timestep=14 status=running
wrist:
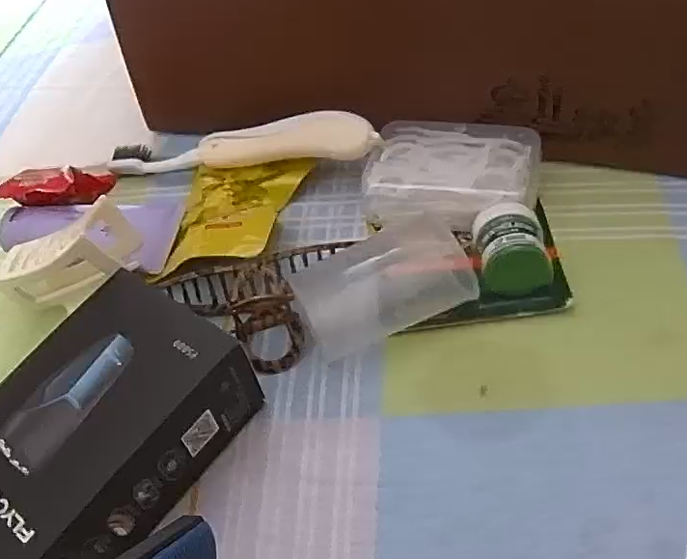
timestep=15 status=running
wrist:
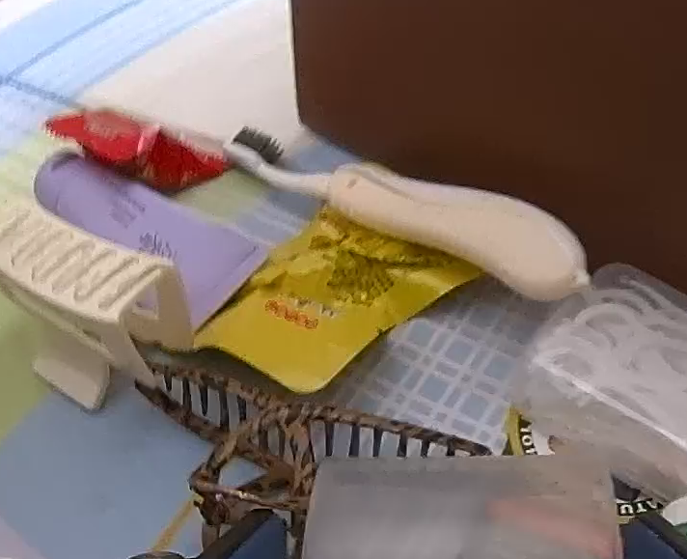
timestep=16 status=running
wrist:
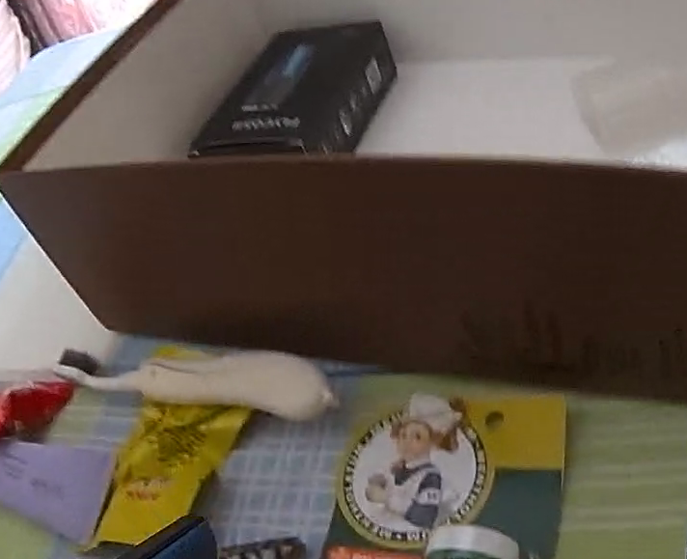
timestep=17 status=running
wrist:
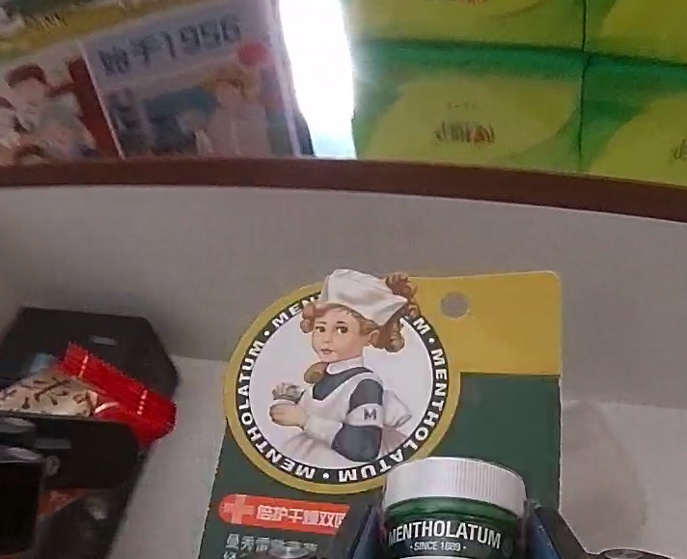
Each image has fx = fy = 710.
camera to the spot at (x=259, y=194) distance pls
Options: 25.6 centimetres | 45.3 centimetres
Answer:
25.6 centimetres
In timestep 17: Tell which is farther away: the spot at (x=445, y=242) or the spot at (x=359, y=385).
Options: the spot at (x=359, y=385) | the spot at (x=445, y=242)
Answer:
the spot at (x=445, y=242)
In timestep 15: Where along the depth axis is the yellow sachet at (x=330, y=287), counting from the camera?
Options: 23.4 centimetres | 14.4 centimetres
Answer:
23.4 centimetres
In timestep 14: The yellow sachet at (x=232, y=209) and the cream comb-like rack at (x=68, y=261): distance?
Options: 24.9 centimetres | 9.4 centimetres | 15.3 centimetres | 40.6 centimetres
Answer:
9.4 centimetres
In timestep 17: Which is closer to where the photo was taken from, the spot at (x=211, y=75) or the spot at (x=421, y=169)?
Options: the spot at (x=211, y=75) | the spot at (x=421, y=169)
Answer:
the spot at (x=421, y=169)
